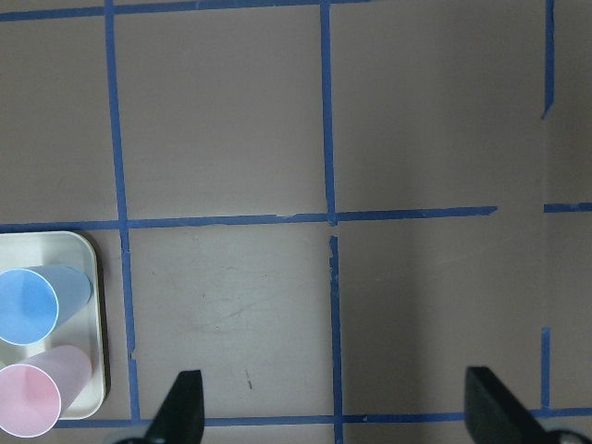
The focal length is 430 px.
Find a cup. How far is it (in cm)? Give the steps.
Pixel: (40, 386)
Edge pixels: (30, 357), (56, 422)
Size in pixels = √((56 - 30)² + (422 - 357)²) = 70 px
Real size ≈ 7.2 cm
Distance = focal length · real size / size in pixels = 430 · 7.2 / 70 = 44.2 cm
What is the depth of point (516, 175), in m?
0.480
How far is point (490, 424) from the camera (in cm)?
12.5
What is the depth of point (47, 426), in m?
0.429
